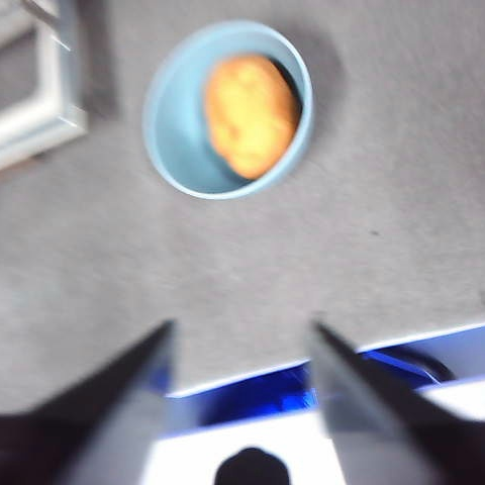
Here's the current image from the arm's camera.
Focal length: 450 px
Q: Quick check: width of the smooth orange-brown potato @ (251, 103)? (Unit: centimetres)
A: 6.3
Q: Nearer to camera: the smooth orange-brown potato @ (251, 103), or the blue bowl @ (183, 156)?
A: smooth orange-brown potato
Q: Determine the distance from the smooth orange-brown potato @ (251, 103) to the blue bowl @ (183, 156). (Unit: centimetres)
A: 7.7
